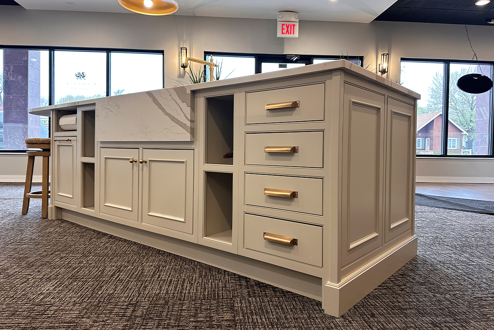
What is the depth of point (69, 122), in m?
2.373
